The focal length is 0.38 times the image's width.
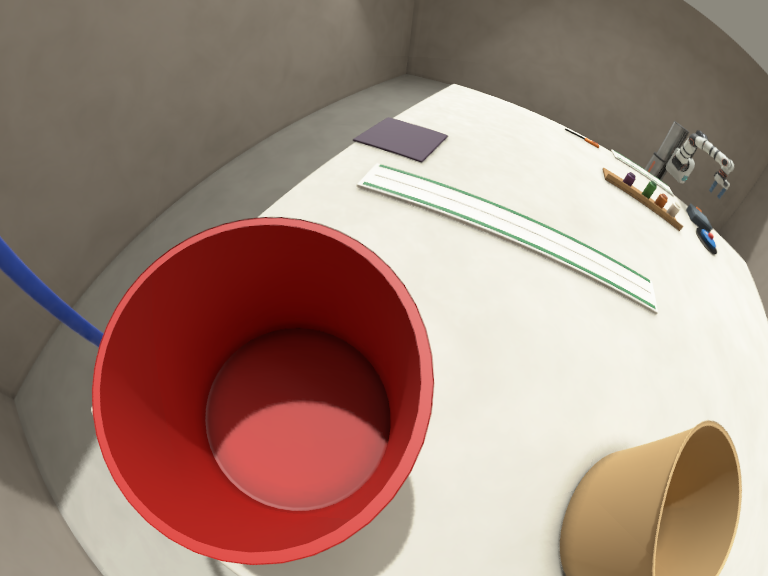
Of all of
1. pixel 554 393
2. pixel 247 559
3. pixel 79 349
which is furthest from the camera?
pixel 79 349

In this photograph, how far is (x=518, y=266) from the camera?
647mm

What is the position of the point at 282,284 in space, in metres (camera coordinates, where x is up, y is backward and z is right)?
(0.005, -0.399, -0.143)

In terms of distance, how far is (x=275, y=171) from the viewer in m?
2.091

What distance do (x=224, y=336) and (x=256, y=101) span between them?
2.516m

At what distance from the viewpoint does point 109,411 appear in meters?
0.179

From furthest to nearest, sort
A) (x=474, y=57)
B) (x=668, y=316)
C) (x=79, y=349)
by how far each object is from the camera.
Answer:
(x=474, y=57), (x=79, y=349), (x=668, y=316)

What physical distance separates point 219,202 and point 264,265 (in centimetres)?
191.6

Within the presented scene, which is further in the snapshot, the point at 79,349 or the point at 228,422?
the point at 79,349

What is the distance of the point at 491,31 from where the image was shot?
9.550 ft

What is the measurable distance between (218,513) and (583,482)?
1.821 ft

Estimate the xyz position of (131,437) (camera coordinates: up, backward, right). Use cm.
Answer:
(-15.2, -19.4, -25.6)

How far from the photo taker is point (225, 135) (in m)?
1.981

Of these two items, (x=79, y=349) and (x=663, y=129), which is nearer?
(x=79, y=349)

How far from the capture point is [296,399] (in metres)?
0.439

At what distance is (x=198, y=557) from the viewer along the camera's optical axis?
0.684 m

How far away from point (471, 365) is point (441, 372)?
5.9cm

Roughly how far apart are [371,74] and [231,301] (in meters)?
4.133

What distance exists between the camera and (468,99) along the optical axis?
133.2cm

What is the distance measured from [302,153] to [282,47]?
1.083m

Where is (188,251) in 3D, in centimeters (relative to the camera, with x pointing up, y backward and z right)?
(4.2, -28.6, -22.4)

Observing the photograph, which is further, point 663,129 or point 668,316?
point 663,129

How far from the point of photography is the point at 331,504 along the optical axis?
1.140 ft
